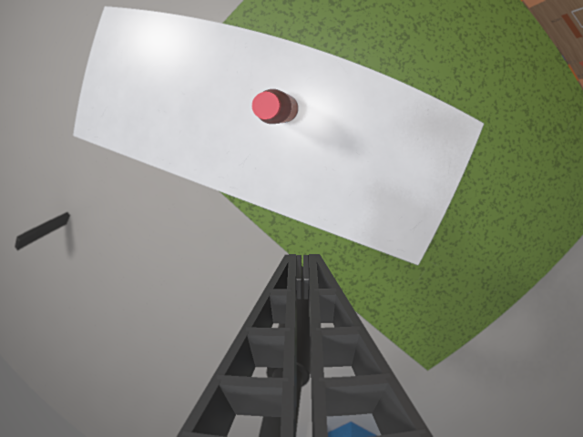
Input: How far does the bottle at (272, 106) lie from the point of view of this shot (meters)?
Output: roughly 0.317 meters
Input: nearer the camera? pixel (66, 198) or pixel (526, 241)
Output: pixel (526, 241)
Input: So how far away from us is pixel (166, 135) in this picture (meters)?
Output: roughly 0.474 meters
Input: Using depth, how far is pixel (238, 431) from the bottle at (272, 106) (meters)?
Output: roughly 2.545 meters
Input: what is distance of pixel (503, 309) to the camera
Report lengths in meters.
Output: roughly 0.499 meters
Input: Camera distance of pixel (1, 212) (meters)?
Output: roughly 1.729 meters
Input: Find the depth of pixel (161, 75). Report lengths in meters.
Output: roughly 0.442 meters
